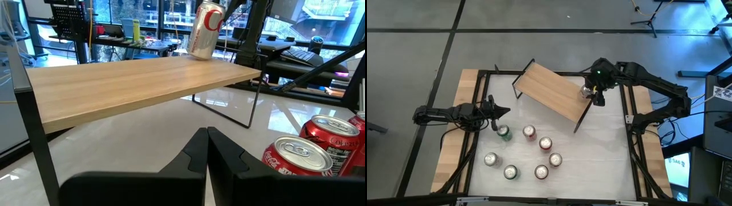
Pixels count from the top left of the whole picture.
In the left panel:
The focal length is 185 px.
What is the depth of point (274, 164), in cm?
18.8
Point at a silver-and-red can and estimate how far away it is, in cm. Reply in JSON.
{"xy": [204, 30], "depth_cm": 40.9}
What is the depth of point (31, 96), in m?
0.140
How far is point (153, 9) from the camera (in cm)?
343.1
